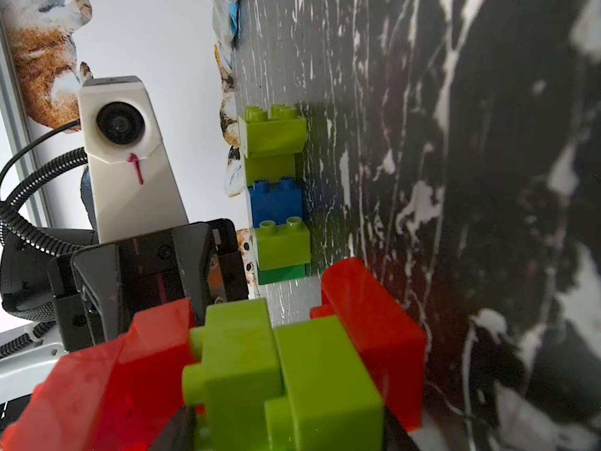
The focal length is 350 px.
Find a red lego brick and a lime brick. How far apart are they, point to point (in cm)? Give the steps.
Red lego brick: pixel (385, 336), depth ≈ 8.7 cm
Lime brick: pixel (326, 421), depth ≈ 6.9 cm
Gap across the image ≈ 2.0 cm
Depth gap = 8.7 - 6.9 = 1.8 cm
Straight-line distance = √(gap across the image² + depth gap²) = √(2.0² + 1.8²) = 2.7 cm
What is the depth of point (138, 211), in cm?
18.8
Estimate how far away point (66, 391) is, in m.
0.09
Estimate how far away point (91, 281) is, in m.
0.16
